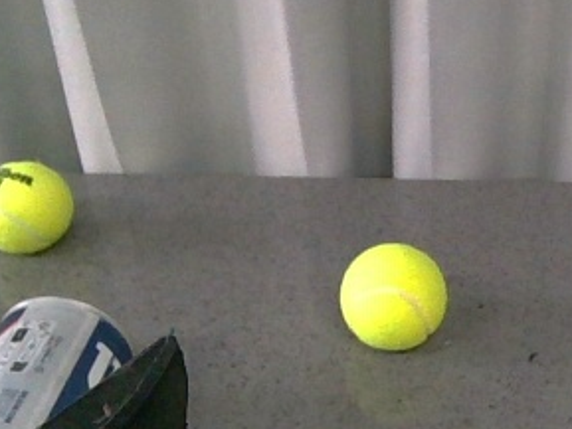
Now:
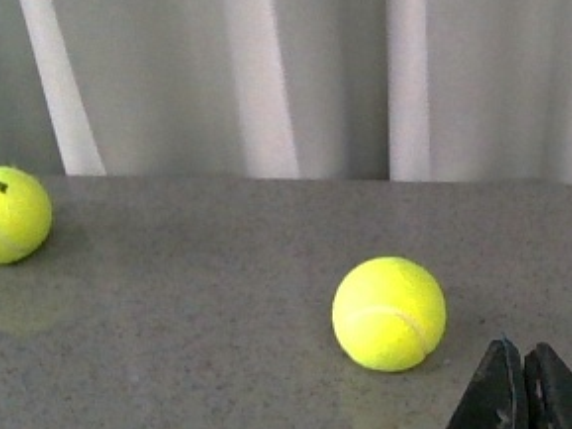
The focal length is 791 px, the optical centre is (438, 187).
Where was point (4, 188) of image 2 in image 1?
[30, 181]
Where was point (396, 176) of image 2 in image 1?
[399, 175]
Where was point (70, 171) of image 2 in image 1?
[88, 169]
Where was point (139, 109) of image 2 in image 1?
[155, 110]
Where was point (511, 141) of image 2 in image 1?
[509, 141]
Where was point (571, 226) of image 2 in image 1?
[566, 220]
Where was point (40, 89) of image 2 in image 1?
[60, 91]
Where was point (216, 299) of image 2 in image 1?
[229, 286]
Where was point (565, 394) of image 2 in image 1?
on the gripper
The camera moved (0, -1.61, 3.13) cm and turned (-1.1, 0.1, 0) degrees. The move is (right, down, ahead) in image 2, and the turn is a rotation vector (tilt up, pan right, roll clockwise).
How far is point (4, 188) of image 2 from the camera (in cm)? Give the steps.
Same point in image 1: (30, 181)
Lens distortion: small
Without the rotation = (30, 181) rotated by (1.1, -0.1, 0) degrees = (28, 166)
Disparity in x = 28 − 4 = 24 px
Pixels from centre = 28 − 438 = -410 px
Depth = (focal length × move right − pixels from centre × move ahead) / disparity = (791 × 0 − (-410) × 3.13) / 24 = (0 − (-1283.3)) / 24 = 1283.3 / 24 = 53.5 cm
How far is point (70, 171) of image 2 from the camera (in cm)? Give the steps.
Same point in image 1: (88, 169)
Lens distortion: small
Without the rotation = (88, 169) rotated by (1.1, -0.1, 0) degrees = (86, 154)
Disparity in y = 154 − 171 = -17 px
Pixels from centre = 154 − 187 = -33 px
Depth = (focal length × move down − pixels from centre × move ahead) / disparity = (791 × (-1.61) − (-33) × 3.13) / (-17) = (-1273.51 − (-103.29)) / (-17) = -1170.22 / (-17) = 68.8 cm
